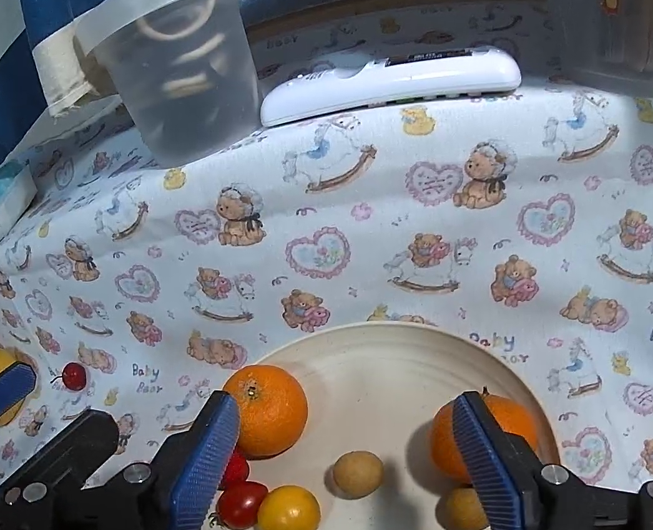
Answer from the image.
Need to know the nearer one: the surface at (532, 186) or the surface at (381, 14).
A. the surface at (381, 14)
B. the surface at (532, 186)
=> B
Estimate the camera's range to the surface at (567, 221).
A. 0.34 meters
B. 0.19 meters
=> B
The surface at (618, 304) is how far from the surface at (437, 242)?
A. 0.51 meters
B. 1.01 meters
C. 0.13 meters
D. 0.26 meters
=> C
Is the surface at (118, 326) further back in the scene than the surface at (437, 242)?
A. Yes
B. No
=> A
